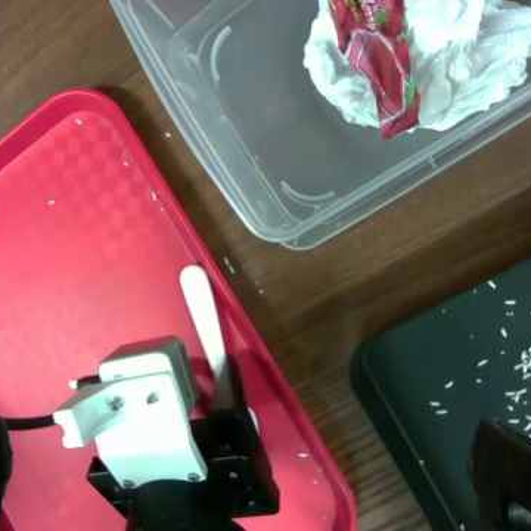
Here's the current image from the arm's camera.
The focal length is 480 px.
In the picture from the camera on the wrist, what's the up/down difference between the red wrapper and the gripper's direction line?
up by 6.9 centimeters
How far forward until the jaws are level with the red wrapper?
25.2 centimeters
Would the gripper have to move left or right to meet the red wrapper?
right
